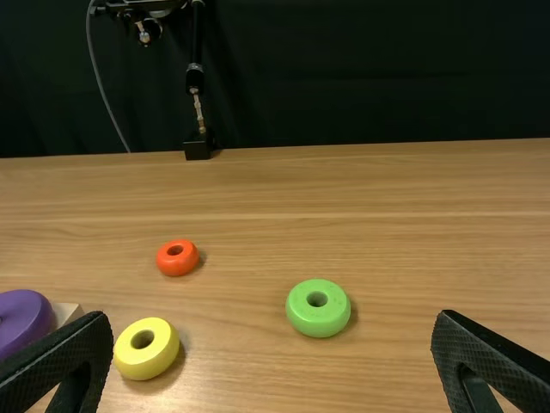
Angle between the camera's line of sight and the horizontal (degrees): 31
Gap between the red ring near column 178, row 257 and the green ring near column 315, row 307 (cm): 11.2
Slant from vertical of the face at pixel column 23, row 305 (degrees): 88
